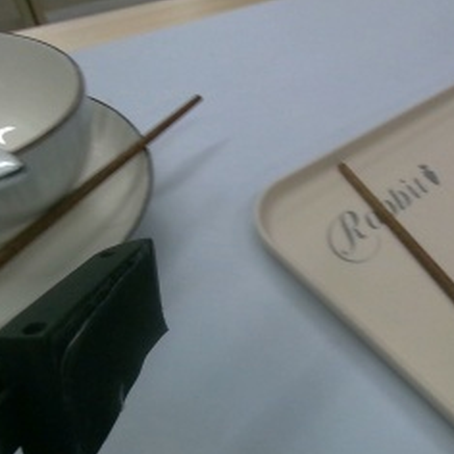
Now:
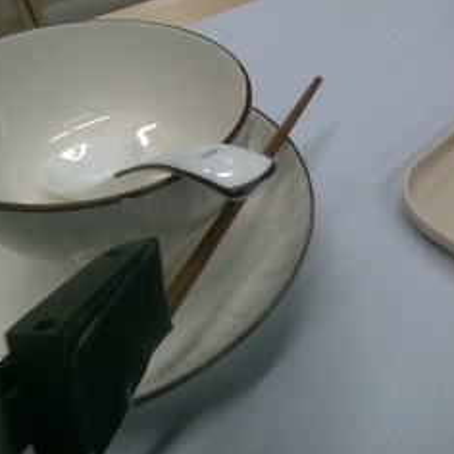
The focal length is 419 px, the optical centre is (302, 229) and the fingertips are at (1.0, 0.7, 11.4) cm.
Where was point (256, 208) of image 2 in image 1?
[111, 212]
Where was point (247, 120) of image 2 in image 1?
[75, 123]
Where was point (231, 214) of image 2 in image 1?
[56, 214]
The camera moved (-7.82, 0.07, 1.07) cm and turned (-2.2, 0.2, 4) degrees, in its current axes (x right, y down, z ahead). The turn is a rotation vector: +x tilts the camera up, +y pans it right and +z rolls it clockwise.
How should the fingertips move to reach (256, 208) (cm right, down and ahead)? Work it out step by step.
Match in image 1: (111, 212)
Lens distortion: small
Corrected for the turn = (111, 212) rotated by (2.2, -0.2, -4) degrees = (108, 209)
Disparity in x = 108 − 256 = -148 px
Pixels from centre = 108 − 302 = -194 px
Depth = (focal length × move right − pixels from centre × move ahead) / disparity = (419 × (-7.82) − (-194) × 1.07) / (-148) = (-3276.58 − (-207.58)) / (-148) = -3069 / (-148) = 20.7 cm
Right of the camera = (x − centre x) × depth / focal length = (256 − 302) × 20.7 / 419 = -2.3 cm
Down from the camera = (y − centre y) × depth / focal length = (208 − 229) × 20.7 / 419 = -1.0 cm
Offset = (right, down, depth) − fingertips = (-2.3, -1.0, 20.7) − (1.0, 0.7, 11.4) = (-3.3, -1.7, 9.3) cm
Between the fingers? no
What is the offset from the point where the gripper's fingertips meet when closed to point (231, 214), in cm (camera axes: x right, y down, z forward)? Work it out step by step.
Match in image 1: (56, 214)
Lens distortion: small
Corrected for the turn = (56, 214) rotated by (2.2, -0.2, -4) degrees = (53, 215)
Disparity in x = 53 − 231 = -178 px
Pixels from centre = 53 − 302 = -249 px
Depth = (focal length × move right − pixels from centre × move ahead) / disparity = (419 × (-7.82) − (-249) × 1.07) / (-178) = (-3276.58 − (-266.43)) / (-178) = -3010.15 / (-178) = 16.9 cm
Right of the camera = (x − centre x) × depth / focal length = (231 − 302) × 16.9 / 419 = -2.9 cm
Down from the camera = (y − centre y) × depth / focal length = (214 − 229) × 16.9 / 419 = -0.6 cm
Offset = (right, down, depth) − fingertips = (-2.9, -0.6, 16.9) − (1.0, 0.7, 11.4) = (-3.9, -1.3, 5.5) cm
Between the fingers? no
